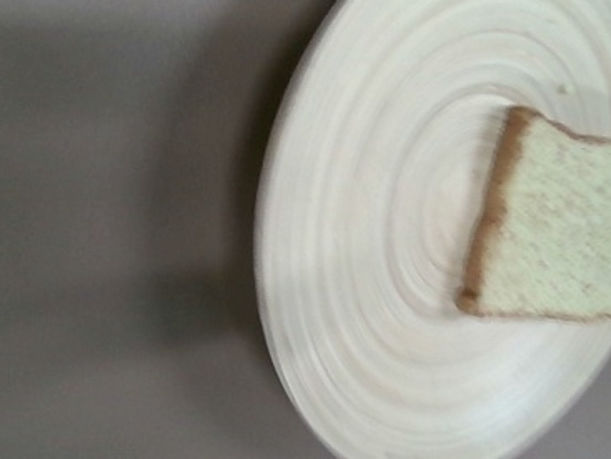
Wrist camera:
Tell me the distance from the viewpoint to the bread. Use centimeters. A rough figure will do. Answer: Roughly 37 cm from the viewpoint.
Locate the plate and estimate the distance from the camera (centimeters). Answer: [412, 389], 35 cm
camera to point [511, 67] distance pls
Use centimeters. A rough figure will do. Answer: I'd say 34 cm.
